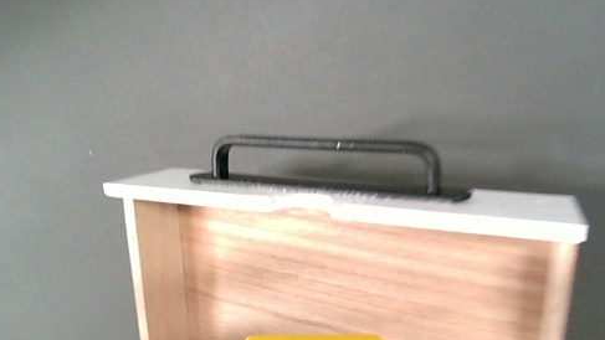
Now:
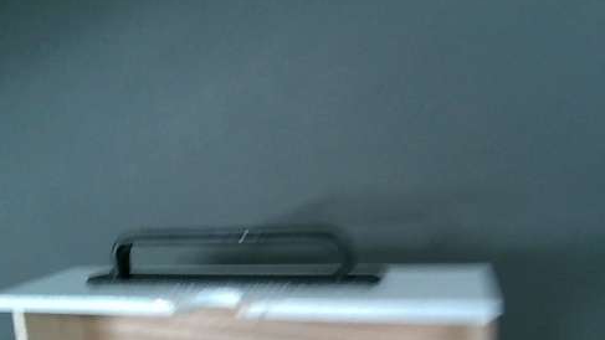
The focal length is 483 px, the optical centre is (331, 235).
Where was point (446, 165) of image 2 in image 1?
[544, 91]
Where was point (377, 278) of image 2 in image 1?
[464, 195]
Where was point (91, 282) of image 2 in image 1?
[192, 179]
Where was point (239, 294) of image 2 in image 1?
[331, 198]
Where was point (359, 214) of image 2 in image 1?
[447, 136]
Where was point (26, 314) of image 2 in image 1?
[135, 202]
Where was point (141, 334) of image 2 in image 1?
[231, 233]
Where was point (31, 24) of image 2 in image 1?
out of view
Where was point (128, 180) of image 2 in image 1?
[223, 89]
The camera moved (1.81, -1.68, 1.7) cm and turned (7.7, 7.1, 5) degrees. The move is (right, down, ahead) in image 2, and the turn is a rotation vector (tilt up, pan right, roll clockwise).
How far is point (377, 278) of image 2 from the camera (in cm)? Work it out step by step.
Same point in image 1: (464, 195)
Lens distortion: small
Without the rotation = (464, 195) rotated by (-7.7, -7.1, -5) degrees = (400, 252)
Parallax in y = 252 − 278 = -26 px
Pixels from centre = 252 − 235 = 17 px
Depth = (focal length × move down − pixels from centre × move ahead) ÷ parallax = (483 × (-1.68) − 17 × 1.7) ÷ (-26) = (-811.44 − 28.9) ÷ (-26) = -840.34 ÷ (-26) = 32.3 cm
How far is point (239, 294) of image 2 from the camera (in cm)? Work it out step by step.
Same point in image 1: (331, 198)
Lens distortion: small
Without the rotation = (331, 198) rotated by (-7.7, -7.1, -5) degrees = (270, 266)
Parallax in x = 270 − 239 = 31 px
Pixels from centre = 270 − 331 = -61 px
Depth = (focal length × move right − pixels from centre × move ahead) ÷ parallax = (483 × 1.81 − (-61) × 1.7) ÷ 31 = (874.23 − (-103.7)) ÷ 31 = 977.93 ÷ 31 = 31.5 cm
